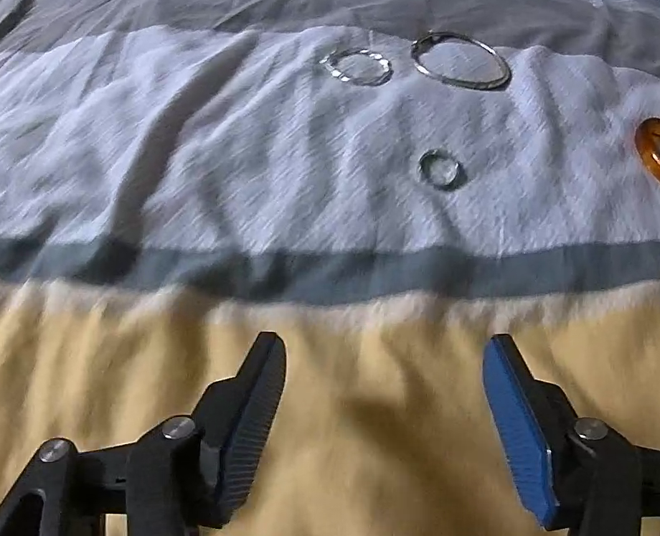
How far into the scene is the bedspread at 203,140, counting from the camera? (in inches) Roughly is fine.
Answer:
Roughly 8 in
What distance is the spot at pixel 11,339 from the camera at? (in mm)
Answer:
Roughly 152 mm
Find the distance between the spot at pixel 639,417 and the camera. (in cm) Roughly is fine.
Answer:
Roughly 14 cm
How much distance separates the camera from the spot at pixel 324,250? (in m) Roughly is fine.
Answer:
Roughly 0.18 m
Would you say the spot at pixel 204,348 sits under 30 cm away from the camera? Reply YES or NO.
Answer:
YES
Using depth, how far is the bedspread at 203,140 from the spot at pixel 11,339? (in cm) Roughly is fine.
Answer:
Roughly 13 cm
